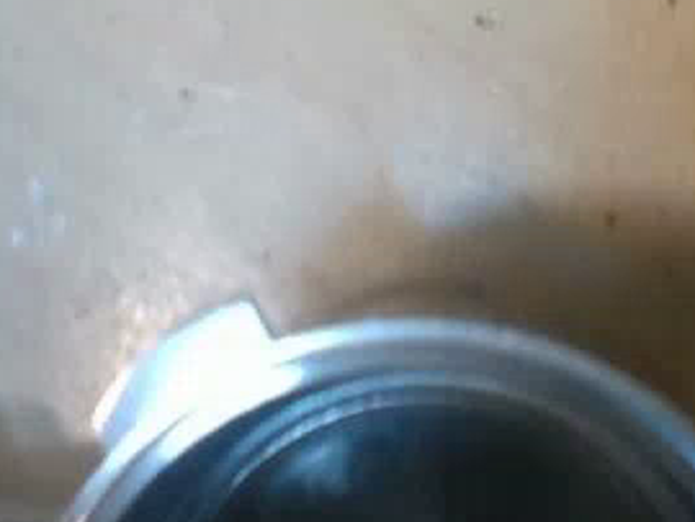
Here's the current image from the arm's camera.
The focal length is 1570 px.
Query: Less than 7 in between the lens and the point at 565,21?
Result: Yes
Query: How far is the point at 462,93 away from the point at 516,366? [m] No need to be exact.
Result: They're about 0.04 m apart.
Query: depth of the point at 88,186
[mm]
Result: Looks like 149 mm.
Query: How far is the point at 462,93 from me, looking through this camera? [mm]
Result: 141 mm, roughly.
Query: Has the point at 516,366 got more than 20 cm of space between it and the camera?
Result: No
